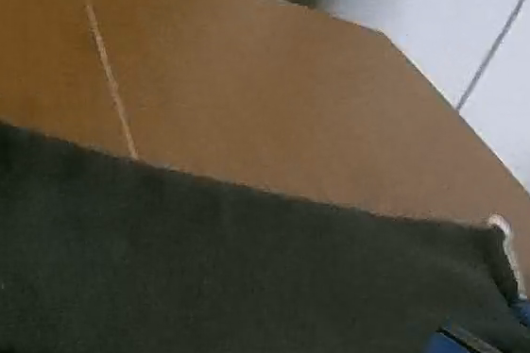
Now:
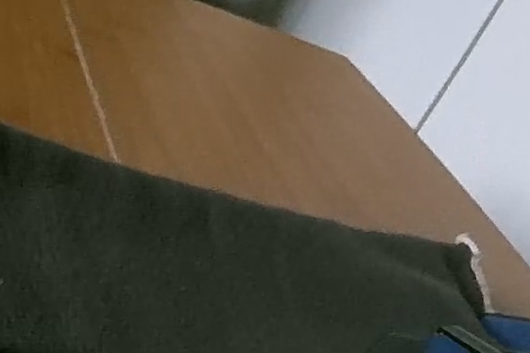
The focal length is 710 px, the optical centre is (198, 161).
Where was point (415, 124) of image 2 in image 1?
[455, 98]
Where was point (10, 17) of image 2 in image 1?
[27, 9]
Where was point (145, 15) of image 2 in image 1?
[169, 1]
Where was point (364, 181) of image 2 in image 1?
[395, 162]
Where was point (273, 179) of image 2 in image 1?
[298, 164]
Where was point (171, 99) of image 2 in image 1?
[193, 86]
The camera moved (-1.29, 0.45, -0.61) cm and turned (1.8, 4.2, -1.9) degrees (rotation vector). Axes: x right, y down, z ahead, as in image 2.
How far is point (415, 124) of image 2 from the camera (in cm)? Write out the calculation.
In image 1: (455, 98)
Lens distortion: too large to triangulate
Estimated depth ≈ 96.5 cm
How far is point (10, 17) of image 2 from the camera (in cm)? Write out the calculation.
In image 1: (27, 9)
Lens distortion: too large to triangulate
Estimated depth ≈ 33.5 cm
